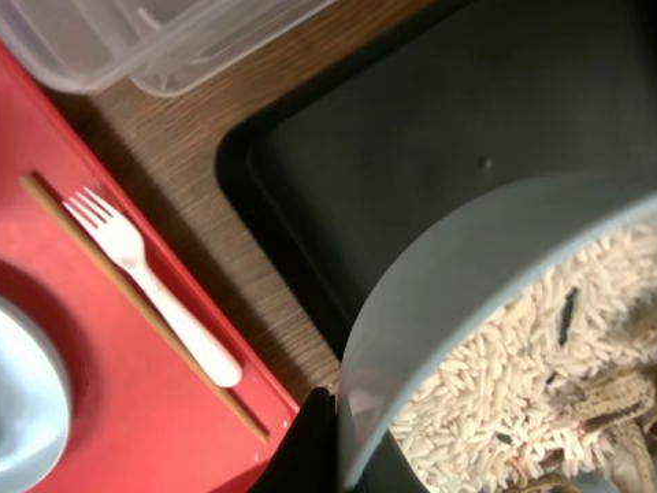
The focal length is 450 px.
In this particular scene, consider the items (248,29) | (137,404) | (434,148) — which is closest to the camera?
(248,29)

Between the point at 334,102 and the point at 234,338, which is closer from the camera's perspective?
the point at 334,102

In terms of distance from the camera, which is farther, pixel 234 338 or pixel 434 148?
pixel 234 338

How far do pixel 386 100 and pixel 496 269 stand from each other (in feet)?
0.679

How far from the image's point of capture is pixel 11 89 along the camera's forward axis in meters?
0.254

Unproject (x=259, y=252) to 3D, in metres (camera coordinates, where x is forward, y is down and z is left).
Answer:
(0.286, 0.004, 0.044)

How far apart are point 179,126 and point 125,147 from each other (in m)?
0.036

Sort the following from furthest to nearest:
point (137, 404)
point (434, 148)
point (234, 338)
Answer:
point (137, 404), point (234, 338), point (434, 148)

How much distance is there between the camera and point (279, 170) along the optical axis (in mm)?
268

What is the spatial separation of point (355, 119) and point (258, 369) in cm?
17.6

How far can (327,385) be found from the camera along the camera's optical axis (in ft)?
1.046

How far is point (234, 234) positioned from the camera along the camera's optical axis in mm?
283

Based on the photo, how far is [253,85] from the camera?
255mm

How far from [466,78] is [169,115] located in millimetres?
173

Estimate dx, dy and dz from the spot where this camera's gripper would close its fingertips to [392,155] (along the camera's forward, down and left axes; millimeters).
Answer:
(169, -89, -36)

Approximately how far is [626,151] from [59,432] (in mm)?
420

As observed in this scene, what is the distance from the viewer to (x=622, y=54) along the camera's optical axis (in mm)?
244

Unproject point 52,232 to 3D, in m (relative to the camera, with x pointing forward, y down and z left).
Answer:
(0.281, -0.009, 0.173)

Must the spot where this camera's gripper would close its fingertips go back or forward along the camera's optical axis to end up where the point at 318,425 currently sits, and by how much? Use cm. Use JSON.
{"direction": "back", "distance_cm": 2.1}

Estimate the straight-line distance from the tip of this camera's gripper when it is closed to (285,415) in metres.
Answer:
0.249

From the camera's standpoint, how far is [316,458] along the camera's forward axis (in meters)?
0.064

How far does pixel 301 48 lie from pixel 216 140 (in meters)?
0.072

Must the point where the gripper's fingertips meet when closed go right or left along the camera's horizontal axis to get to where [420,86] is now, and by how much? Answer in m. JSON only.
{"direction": "right", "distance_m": 0.051}

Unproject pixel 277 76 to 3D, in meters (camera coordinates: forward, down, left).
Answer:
(0.253, -0.097, 0.029)

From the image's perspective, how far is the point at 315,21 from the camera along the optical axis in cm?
24.3

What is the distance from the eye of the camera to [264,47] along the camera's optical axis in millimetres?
248

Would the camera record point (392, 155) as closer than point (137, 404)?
Yes
